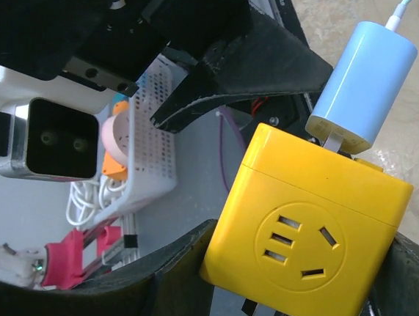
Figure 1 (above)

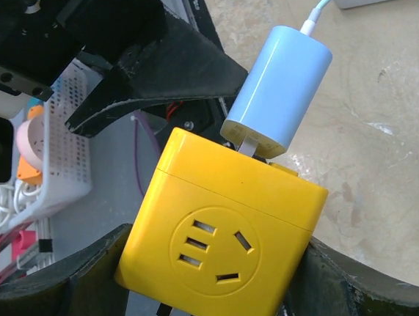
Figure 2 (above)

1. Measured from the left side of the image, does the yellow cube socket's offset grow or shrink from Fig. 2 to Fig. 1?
grow
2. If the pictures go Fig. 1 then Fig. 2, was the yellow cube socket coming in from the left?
no
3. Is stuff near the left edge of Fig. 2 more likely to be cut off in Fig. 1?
no
